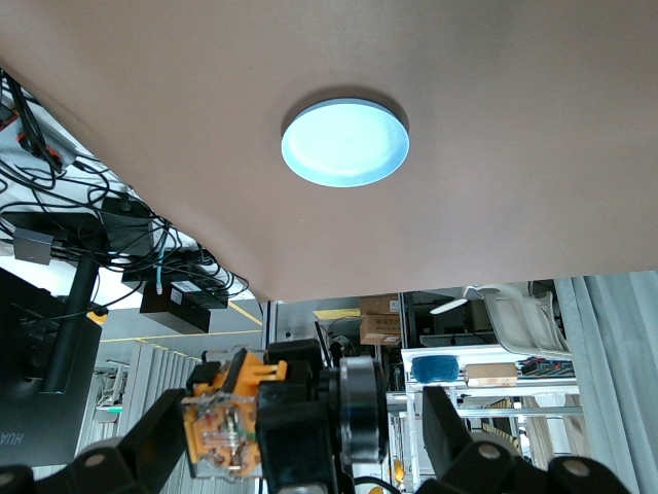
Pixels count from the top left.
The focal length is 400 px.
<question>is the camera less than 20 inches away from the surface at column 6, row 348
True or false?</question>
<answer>False.</answer>
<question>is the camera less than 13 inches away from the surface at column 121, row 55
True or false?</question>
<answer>False.</answer>
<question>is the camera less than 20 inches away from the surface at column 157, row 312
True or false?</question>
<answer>False.</answer>
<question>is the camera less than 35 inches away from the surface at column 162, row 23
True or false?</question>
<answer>True.</answer>
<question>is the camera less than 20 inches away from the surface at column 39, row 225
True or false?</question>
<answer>False.</answer>
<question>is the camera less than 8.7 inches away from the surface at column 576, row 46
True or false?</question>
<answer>False.</answer>
